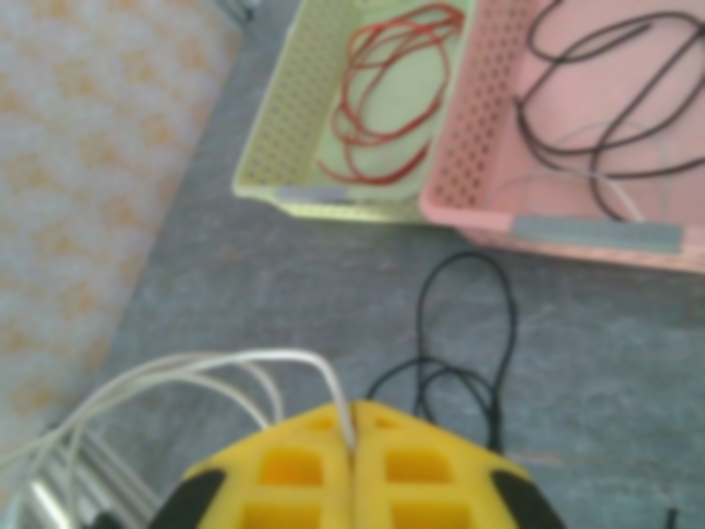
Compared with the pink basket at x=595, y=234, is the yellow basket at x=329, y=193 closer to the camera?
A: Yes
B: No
B: No
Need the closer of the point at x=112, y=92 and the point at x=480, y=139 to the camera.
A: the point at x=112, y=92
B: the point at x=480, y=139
B: the point at x=480, y=139
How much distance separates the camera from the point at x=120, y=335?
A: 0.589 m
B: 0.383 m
A: 0.589 m
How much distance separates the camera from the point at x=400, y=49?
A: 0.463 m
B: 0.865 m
A: 0.463 m
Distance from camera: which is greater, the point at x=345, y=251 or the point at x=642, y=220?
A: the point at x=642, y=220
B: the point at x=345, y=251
B: the point at x=345, y=251
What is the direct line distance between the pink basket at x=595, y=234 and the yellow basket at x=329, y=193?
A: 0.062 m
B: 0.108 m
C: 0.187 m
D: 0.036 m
C: 0.187 m
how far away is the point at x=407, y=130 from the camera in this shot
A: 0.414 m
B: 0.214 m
A: 0.414 m
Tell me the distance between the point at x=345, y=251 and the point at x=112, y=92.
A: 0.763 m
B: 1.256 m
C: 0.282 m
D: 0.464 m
D: 0.464 m
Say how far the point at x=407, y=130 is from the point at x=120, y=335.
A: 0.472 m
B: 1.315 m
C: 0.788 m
A: 0.472 m
